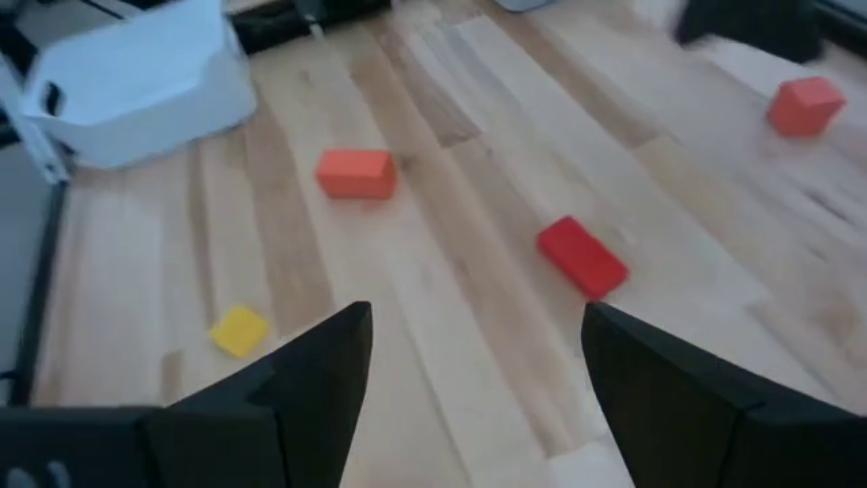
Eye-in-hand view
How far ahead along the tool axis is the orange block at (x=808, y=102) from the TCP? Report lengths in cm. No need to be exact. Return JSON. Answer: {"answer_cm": 24}
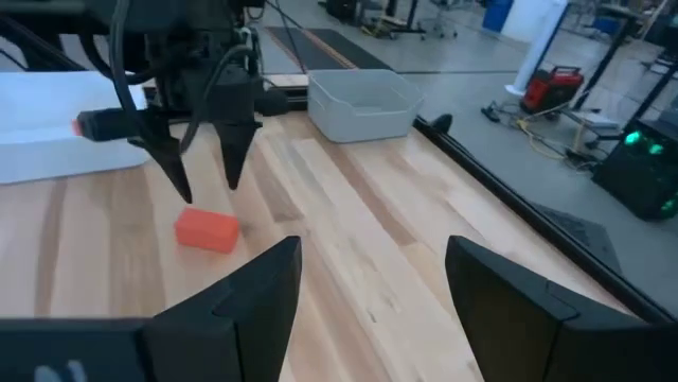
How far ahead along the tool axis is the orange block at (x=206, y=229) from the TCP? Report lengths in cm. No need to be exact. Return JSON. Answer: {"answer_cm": 23}
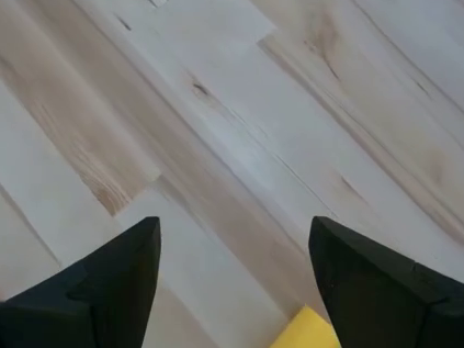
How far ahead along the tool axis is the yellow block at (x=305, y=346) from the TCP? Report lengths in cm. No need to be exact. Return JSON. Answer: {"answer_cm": 5}
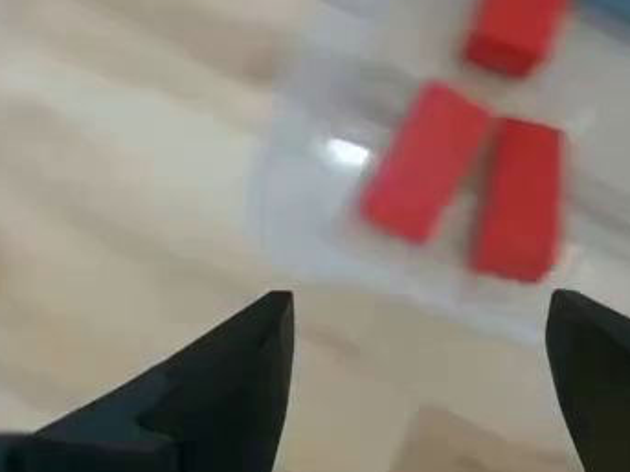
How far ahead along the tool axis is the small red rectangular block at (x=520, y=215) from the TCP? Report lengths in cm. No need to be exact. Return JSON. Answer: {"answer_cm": 12}
